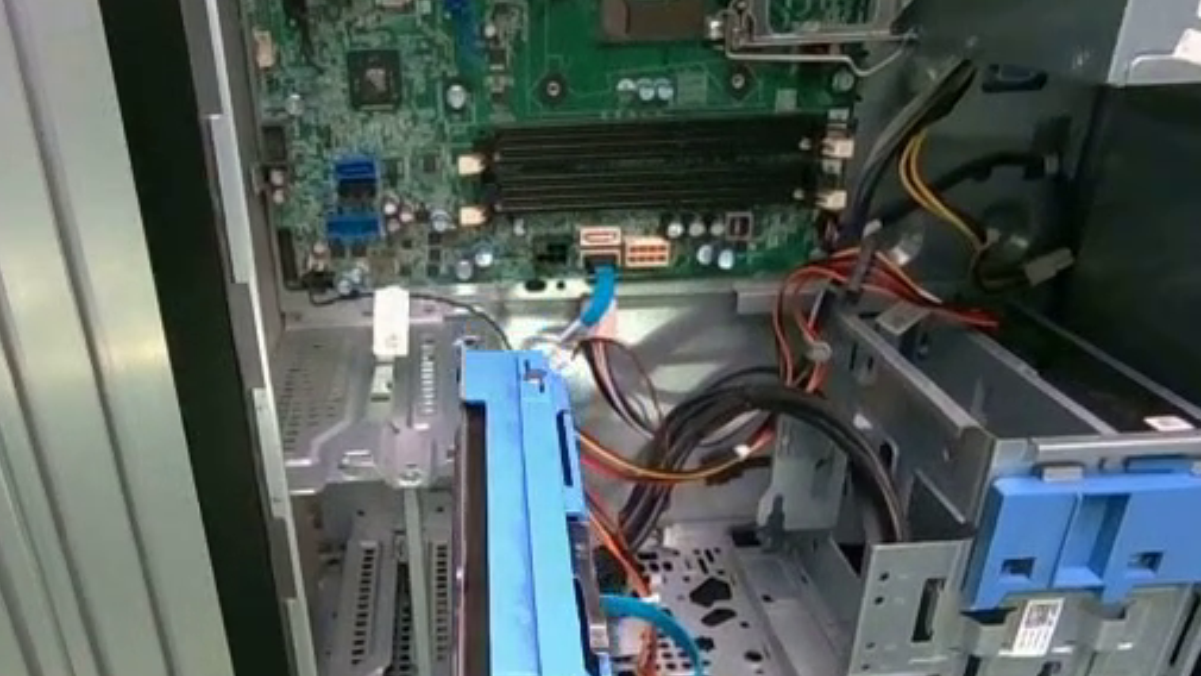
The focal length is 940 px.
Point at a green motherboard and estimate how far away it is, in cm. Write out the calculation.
Pixel: (505, 98)
Edge pixels: (258, 82), (857, 82)
Size in pixels = 857 - 258 = 599 px
True size ≈ 24.3 cm
Distance from the camera = focal length · true size / size in pixels = 940 · 24.3 / 599 = 38.1 cm
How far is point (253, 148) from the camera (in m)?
0.370
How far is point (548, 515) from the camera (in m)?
0.181
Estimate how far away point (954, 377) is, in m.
0.406
